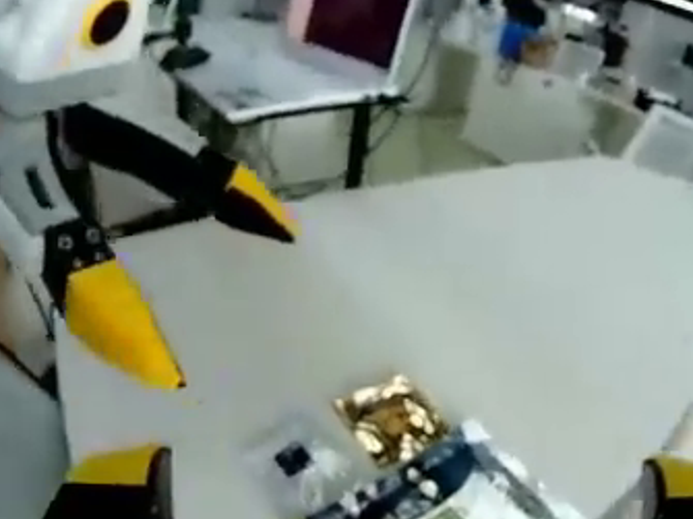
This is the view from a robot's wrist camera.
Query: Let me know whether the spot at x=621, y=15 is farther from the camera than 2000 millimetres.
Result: Yep
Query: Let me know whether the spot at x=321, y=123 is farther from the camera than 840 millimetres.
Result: Yep
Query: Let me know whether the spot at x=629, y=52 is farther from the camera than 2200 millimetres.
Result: Yep
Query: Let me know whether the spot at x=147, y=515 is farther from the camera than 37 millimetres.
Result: Yep
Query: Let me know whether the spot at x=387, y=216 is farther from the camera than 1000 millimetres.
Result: Nope
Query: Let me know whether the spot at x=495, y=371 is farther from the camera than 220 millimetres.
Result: Yep
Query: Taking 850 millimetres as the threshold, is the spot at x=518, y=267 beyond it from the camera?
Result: Nope
